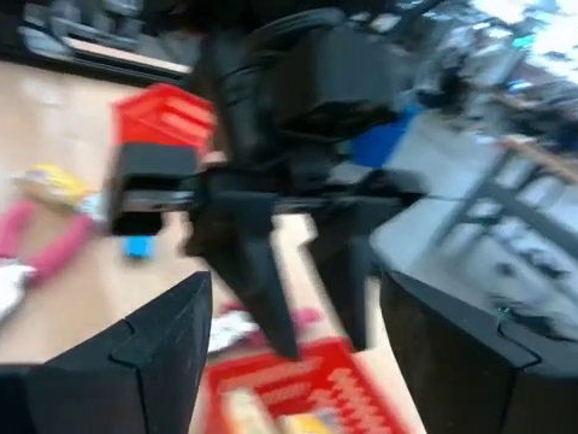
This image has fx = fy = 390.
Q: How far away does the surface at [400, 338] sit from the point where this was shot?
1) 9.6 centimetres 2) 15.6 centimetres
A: 1
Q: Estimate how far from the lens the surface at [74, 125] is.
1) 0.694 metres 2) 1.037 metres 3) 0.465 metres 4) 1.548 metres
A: 3
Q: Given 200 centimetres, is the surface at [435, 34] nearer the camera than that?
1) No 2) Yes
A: 1
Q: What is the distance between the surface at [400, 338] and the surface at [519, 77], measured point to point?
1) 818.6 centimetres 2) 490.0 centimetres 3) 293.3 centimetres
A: 2
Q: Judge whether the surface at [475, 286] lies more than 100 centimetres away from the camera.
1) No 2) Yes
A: 2
